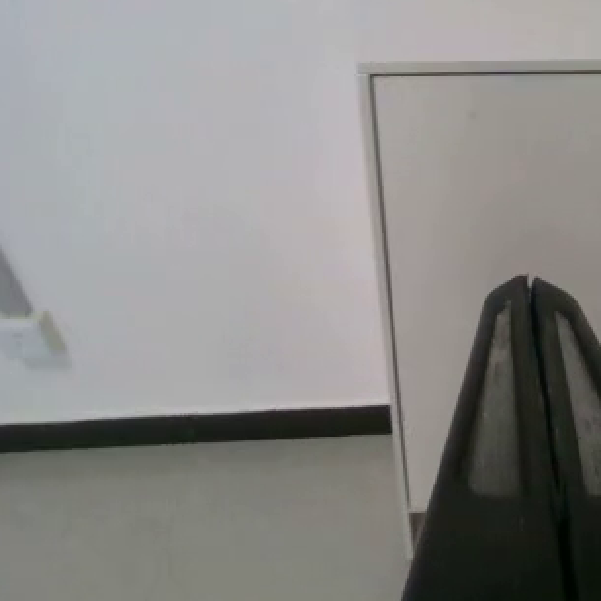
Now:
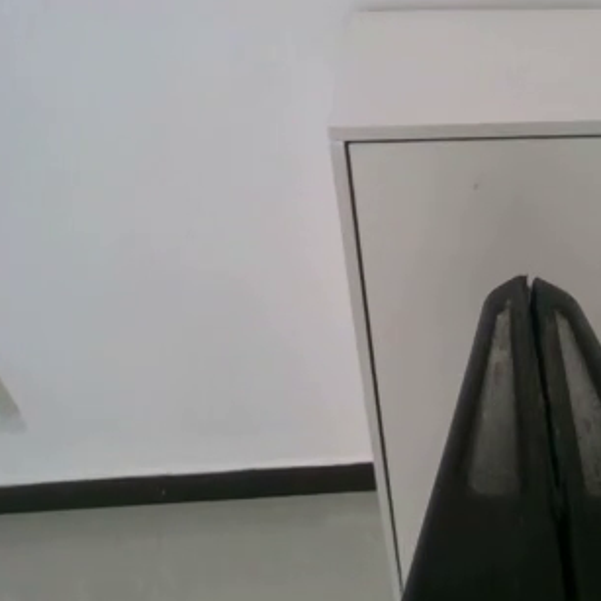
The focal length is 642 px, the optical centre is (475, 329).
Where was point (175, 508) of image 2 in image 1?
[203, 446]
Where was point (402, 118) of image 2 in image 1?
[415, 57]
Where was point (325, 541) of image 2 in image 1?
[340, 474]
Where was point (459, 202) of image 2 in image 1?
[460, 128]
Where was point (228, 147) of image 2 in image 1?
[261, 105]
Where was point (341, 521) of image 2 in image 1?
[354, 458]
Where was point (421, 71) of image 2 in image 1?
[430, 27]
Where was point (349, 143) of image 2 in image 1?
[373, 77]
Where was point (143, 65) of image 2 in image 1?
[192, 32]
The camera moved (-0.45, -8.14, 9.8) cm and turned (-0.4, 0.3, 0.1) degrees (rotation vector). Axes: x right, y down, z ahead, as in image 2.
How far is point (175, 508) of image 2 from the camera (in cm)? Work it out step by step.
In image 1: (203, 446)
Lens distortion: small
With the camera's turn undone = (203, 446) rotated by (0.4, -0.3, -0.1) degrees = (200, 442)
Shift in y = 442 - 508 = -66 px
Pixels from centre = 442 - 329 = 113 px
Depth = (focal length * move down - pixels from centre * move ahead) / shift = (642 * (-8.14) - 113 * 9.8) / (-66) = (-5225.88 - 1107.4) / (-66) = -6333.28 / (-66) = 96.0 cm
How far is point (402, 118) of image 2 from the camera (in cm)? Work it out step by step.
In image 1: (415, 57)
Lens distortion: small
With the camera's turn undone = (415, 57) rotated by (0.4, -0.3, -0.1) degrees = (411, 52)
Shift in y = 52 - 118 = -66 px
Pixels from centre = 52 - 329 = -277 px
Depth = (focal length * move down - pixels from centre * move ahead) / shift = (642 * (-8.14) - (-277) * 9.8) / (-66) = (-5225.88 - (-2714.6)) / (-66) = -2511.28 / (-66) = 38.0 cm
